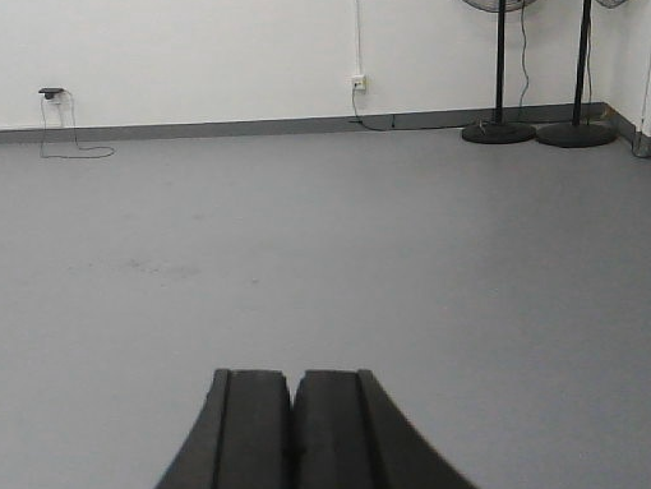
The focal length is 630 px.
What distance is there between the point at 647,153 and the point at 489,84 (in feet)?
3.364

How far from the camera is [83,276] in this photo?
2293mm

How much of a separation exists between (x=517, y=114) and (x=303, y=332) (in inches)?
98.07

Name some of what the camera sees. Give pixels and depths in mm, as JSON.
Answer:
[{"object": "white wall", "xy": [141, 26], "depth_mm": 3889}]

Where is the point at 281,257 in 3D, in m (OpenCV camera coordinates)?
(-0.163, 0.047, 2.320)

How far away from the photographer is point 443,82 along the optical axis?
3798 millimetres

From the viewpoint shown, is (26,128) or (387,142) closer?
(387,142)

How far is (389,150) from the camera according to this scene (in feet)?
11.512

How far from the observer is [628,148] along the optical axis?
317.3 cm

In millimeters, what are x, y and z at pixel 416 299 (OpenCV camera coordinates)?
(280, 170, 1962)

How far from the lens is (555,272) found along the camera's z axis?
2054 millimetres

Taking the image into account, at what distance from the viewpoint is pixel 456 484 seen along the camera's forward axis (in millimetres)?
98

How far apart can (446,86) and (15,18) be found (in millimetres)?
2734

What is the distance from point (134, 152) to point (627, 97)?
2783mm

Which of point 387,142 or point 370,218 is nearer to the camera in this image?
point 370,218

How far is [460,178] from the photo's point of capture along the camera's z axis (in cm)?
299.2

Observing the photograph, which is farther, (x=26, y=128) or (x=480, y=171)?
(x=26, y=128)

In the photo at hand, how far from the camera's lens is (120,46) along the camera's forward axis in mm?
3962
